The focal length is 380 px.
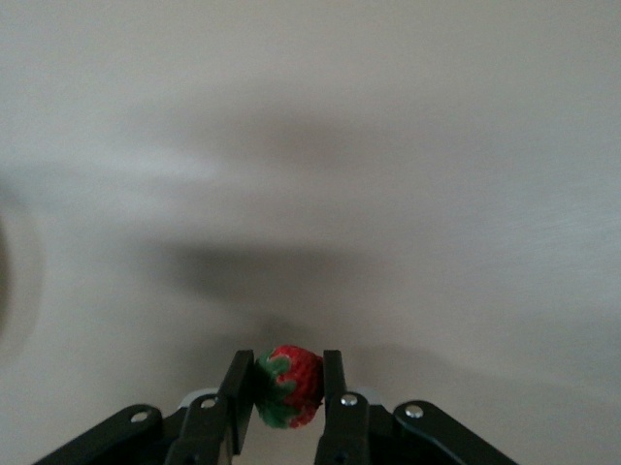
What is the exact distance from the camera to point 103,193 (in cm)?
28.6

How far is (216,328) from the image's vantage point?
0.257 metres

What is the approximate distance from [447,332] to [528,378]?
1.93 inches

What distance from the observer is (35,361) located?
0.296 meters

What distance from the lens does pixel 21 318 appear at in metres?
0.301

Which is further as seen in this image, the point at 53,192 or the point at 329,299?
the point at 53,192

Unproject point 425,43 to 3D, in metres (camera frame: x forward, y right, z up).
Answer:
(0.229, 0.069, 0.118)

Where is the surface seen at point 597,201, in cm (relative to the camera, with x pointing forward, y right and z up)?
(20.4, 15.6, 1.8)

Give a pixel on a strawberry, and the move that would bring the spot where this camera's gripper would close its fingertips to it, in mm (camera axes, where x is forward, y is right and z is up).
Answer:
(290, 387), offset (-21, 2, 1)

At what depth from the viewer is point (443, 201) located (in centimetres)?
22.4

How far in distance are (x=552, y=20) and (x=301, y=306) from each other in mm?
224

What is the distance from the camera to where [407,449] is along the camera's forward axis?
0.336 feet

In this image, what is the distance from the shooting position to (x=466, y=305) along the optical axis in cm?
21.9

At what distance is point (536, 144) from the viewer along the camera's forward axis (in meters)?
0.212

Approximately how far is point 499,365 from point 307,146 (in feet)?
0.576

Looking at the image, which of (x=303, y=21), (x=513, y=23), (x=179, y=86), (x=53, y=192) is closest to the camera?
(x=513, y=23)

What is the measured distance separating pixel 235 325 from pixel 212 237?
62 mm

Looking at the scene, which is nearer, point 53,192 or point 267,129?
point 267,129
